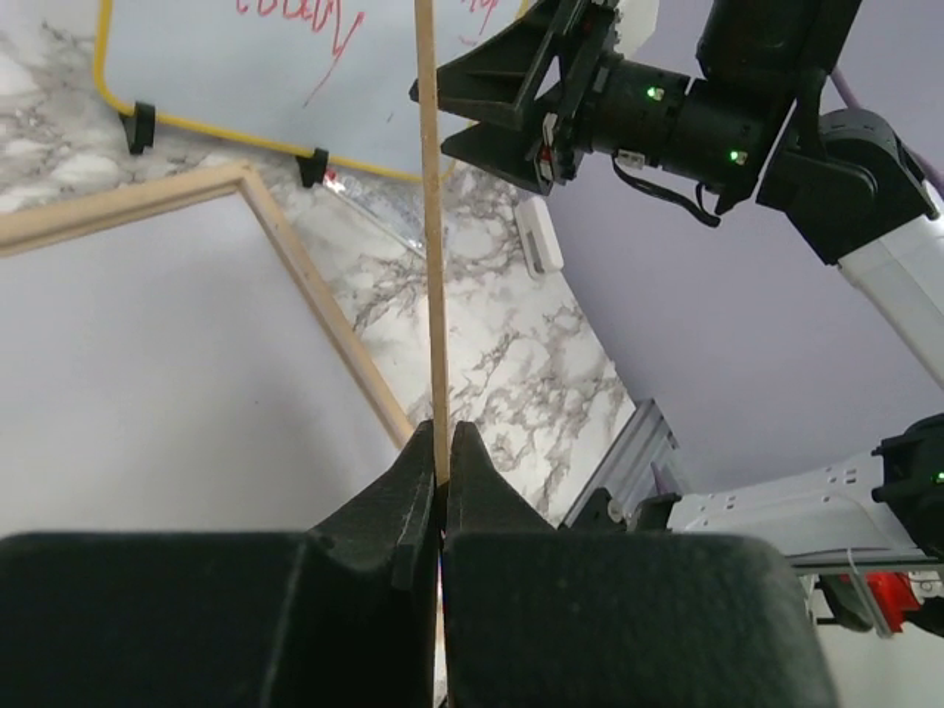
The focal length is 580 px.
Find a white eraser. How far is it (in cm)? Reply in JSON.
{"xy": [539, 239], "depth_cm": 75.7}
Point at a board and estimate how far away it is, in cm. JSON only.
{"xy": [192, 387], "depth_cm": 42.8}
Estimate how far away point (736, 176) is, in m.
0.340
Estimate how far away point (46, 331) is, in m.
0.374
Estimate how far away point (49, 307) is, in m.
0.378
